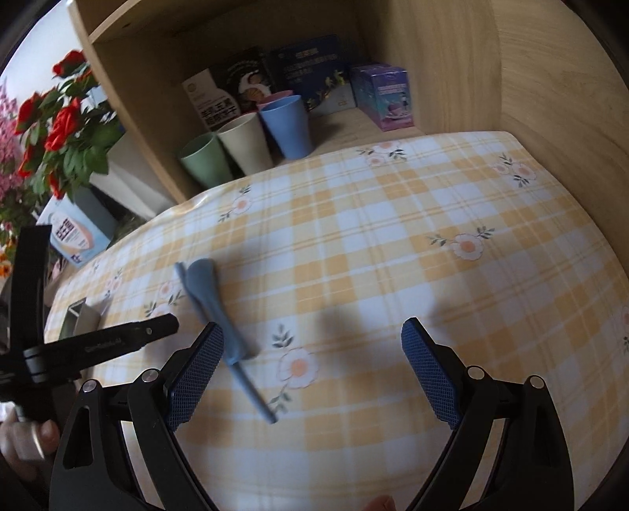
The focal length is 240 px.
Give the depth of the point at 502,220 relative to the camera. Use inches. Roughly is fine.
Around 7 inches.

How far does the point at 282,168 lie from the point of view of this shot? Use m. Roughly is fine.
The point at 282,168 sits about 0.33 meters away.

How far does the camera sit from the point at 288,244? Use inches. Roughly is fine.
Estimated at 9 inches.

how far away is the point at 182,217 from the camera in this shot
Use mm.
The camera is 328 millimeters from the point at 182,217.

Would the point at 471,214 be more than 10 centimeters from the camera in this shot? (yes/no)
Yes

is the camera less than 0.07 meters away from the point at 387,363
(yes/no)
No

